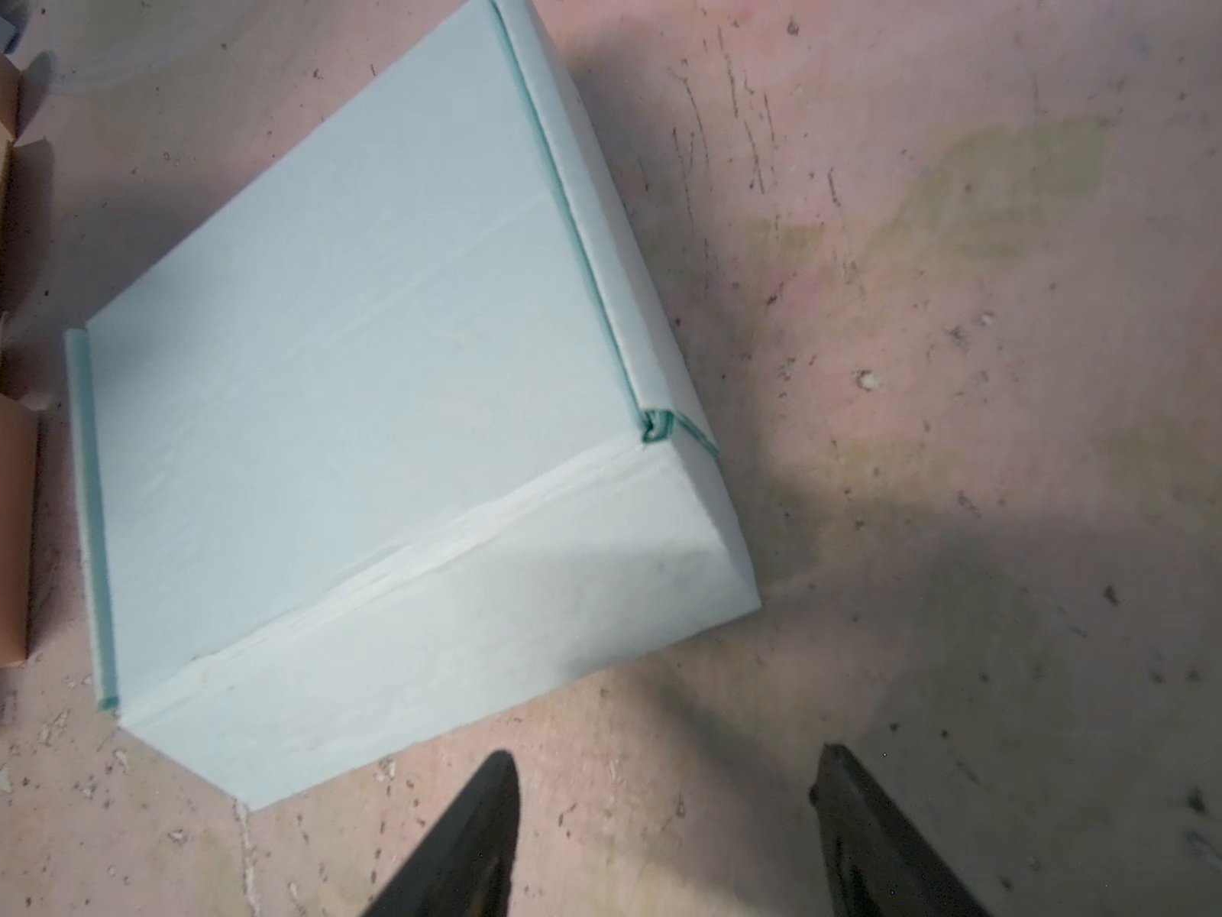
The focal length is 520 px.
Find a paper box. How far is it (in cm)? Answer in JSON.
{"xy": [405, 507], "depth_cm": 10.0}
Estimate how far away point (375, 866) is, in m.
0.142
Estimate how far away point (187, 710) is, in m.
0.116
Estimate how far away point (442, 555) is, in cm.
9.7
